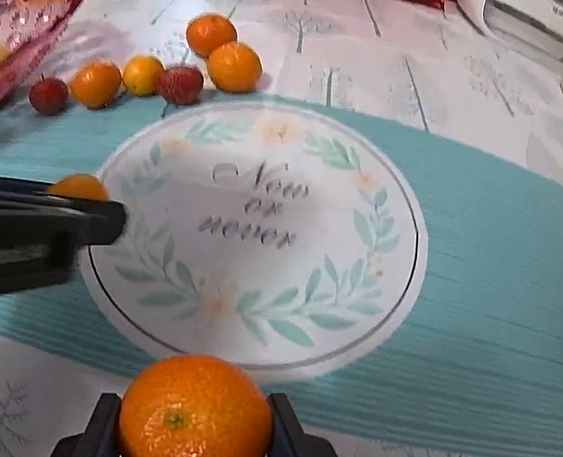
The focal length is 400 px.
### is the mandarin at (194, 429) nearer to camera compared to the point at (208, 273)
yes

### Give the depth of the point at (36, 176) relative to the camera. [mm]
Its depth is about 227 millimeters.

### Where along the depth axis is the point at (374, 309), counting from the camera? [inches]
The depth is 7.5 inches.

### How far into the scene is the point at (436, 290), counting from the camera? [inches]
8.0 inches.

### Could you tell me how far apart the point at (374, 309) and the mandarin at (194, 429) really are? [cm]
Somewhere around 12.1 centimeters.

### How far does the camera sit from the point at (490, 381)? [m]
Somewhere near 0.174 meters.

